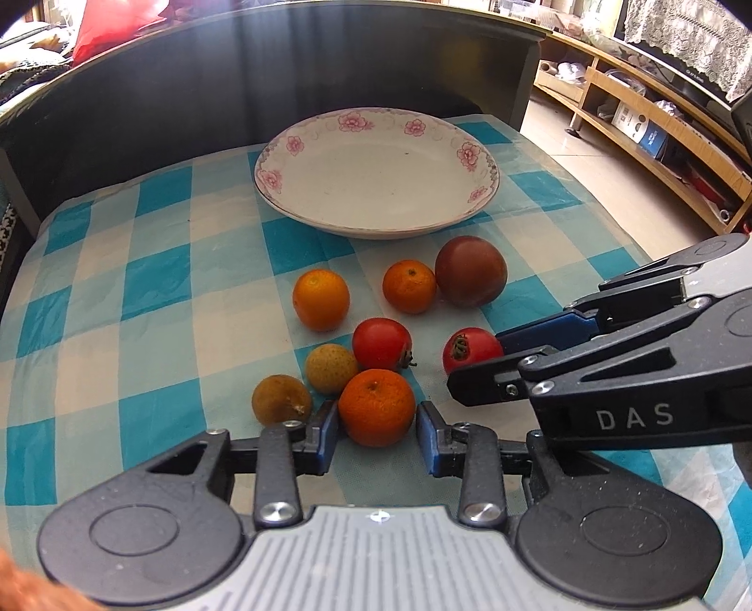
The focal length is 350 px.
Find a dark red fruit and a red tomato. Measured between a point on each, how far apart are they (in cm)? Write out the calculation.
Dark red fruit: pixel (471, 271), depth ≈ 18.2 cm
Red tomato: pixel (470, 350), depth ≈ 15.3 cm
Offset across the image ≈ 4.1 cm
Depth offset = 18.2 - 15.3 = 2.9 cm
Total distance = √(offset across the image² + depth offset²) = √(4.1² + 2.9²) = 5.0 cm
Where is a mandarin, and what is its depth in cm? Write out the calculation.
Position in the image: (376, 407)
Opposite edges: (357, 373), (397, 441)
Size in pixels = √((397 - 357)² + (441 - 373)²) = 79 px
True size ≈ 3.3 cm
Depth = focal length · true size / size in pixels = 350 · 3.3 / 79 = 14.6 cm
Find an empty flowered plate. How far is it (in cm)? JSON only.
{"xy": [376, 137], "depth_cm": 28.8}
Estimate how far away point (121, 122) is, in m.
0.22
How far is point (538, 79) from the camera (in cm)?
105.9
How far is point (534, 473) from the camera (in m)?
0.08
